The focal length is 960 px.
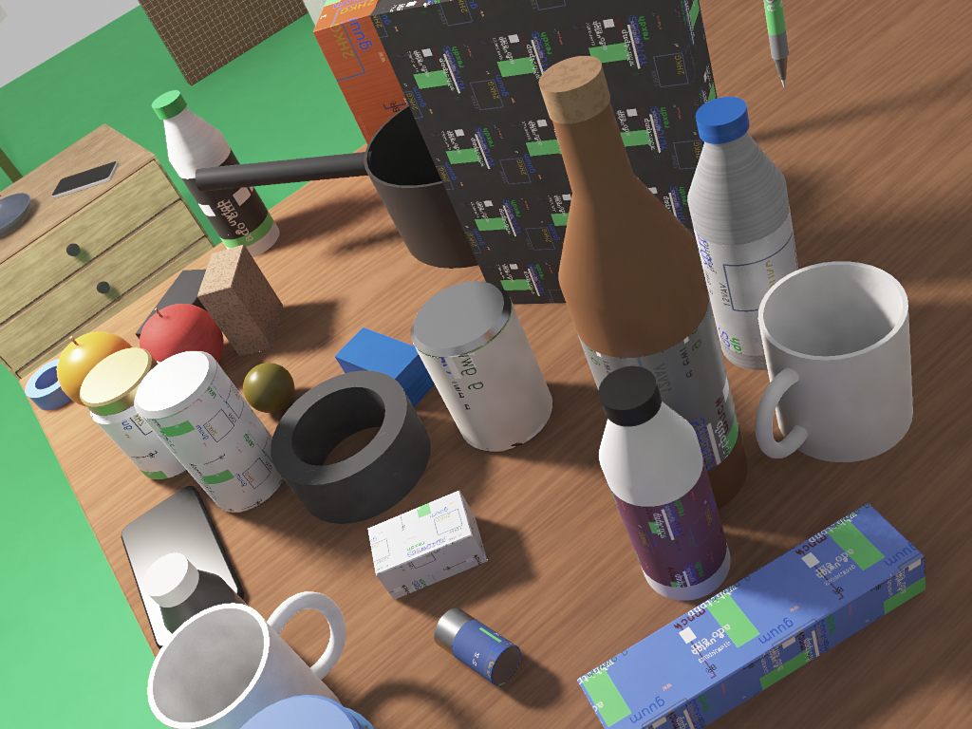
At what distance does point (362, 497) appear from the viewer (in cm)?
68.9

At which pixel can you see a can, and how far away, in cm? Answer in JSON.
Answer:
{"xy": [210, 430], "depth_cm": 69.1}

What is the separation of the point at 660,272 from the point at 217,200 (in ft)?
2.012

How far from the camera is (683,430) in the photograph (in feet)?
1.654

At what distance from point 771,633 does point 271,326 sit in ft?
1.830

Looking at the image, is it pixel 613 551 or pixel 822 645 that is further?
pixel 613 551

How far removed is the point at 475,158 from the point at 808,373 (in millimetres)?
296

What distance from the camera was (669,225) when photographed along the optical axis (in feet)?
1.612

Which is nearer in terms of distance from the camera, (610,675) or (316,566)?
(610,675)

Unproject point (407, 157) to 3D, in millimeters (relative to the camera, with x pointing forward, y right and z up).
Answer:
(952, -78, 206)

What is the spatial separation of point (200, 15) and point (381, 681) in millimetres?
3576

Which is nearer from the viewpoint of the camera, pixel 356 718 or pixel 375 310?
pixel 356 718

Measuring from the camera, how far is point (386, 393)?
0.721 m

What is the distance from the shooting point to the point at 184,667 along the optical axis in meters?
0.563

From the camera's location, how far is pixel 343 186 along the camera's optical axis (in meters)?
1.062

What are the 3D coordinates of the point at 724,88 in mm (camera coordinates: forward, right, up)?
(947, 236, 272)

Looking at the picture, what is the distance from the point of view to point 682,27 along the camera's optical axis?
0.592 m

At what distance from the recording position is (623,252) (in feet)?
1.579
